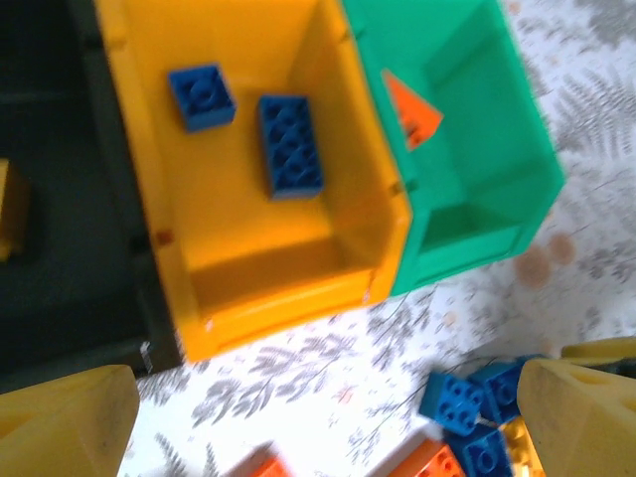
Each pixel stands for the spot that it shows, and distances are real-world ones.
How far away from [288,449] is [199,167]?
0.181m

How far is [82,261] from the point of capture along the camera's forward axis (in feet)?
0.694

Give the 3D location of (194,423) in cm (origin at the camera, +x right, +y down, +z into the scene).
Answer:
(-7.2, 10.4, 21.7)

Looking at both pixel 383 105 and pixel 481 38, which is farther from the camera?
pixel 481 38

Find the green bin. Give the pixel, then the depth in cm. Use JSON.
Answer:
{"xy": [477, 199], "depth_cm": 30.0}

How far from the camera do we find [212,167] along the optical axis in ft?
0.802

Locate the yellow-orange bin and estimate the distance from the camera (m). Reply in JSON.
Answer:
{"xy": [288, 288], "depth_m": 0.208}

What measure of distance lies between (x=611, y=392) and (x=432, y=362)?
0.212 m

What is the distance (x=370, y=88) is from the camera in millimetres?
207

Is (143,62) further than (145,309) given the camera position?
Yes

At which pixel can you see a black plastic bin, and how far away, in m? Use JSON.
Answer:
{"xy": [59, 278], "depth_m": 0.206}

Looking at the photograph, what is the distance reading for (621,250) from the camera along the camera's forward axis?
1.189 ft

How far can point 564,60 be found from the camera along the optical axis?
39.1 cm

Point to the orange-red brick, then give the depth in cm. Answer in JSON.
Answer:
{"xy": [411, 109], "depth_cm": 26.8}

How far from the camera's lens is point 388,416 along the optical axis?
0.256m

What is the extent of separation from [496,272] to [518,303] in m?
0.031

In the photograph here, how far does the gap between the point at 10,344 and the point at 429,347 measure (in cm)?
25.0

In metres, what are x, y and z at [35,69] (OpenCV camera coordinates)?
(-0.149, -0.089, 0.199)

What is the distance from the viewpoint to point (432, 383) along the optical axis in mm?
264

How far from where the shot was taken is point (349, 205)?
23.4 centimetres

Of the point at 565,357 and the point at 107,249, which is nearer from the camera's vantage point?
the point at 107,249
